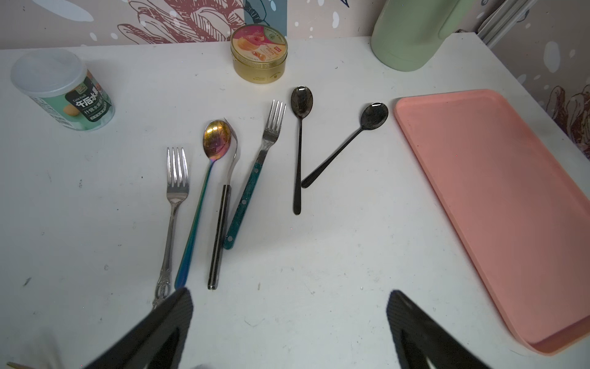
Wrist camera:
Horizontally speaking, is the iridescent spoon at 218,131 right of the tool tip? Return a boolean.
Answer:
False
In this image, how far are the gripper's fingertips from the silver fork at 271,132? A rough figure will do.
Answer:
About 265 millimetres straight-line.
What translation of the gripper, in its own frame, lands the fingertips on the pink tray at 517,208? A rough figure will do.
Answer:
It's 368 millimetres right, 102 millimetres down and 218 millimetres forward.
